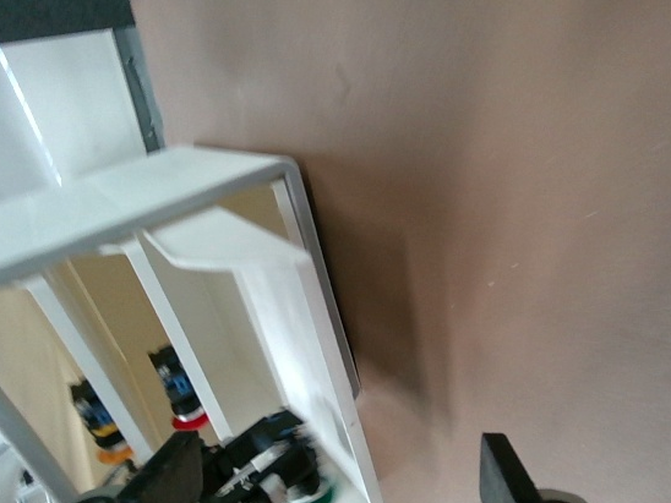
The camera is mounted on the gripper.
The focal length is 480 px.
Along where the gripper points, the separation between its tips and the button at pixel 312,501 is 9.4 in.
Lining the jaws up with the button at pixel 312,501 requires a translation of 1.6 in to the left and 6.1 in down.
